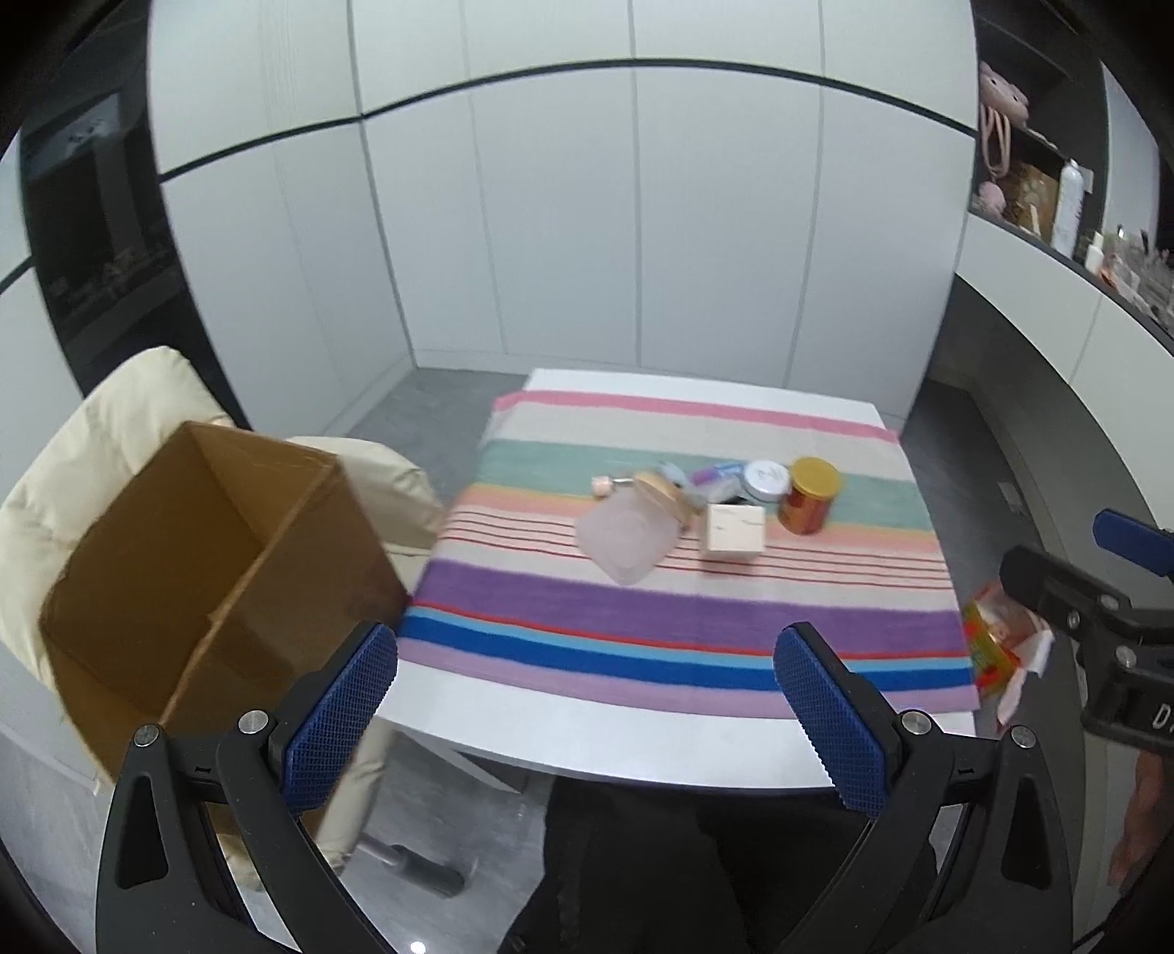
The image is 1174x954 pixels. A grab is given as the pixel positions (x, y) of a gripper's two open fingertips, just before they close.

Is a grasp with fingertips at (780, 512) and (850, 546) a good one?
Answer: No

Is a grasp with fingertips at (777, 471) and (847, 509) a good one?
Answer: Yes

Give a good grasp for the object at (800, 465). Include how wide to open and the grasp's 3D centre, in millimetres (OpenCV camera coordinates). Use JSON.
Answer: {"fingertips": [[776, 482], [840, 511]], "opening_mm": 77, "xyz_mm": [231, 1, 423]}

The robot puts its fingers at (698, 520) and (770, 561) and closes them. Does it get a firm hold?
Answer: Yes

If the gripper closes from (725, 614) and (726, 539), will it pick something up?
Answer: No

